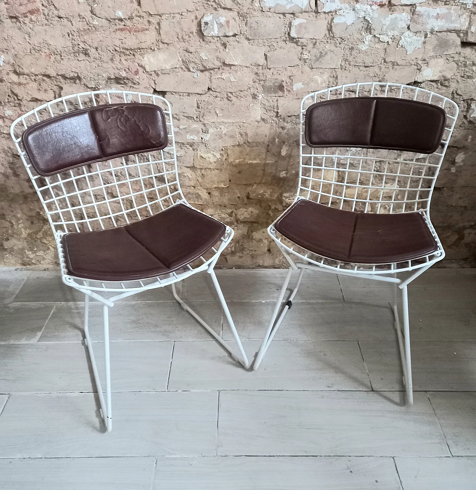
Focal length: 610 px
range to the brown leather seat cushion located at (141,246): 1.57 m
sensor-to-white wire chair located at (113,210) distance: 1.97 m
the brown leather back cushion located at (94,135) depth estimate: 1.62 m
Distance (the brown leather back cushion located at (94,135), the brown leather seat cushion located at (141,246)): 0.33 m
the spot at pixel (192,169) observed depth: 1.90 m
the spot at pixel (230,208) distance from lens: 1.97 m
depth of the spot at pixel (37,220): 1.99 m
measured depth of the spot at pixel (351,327): 1.81 m
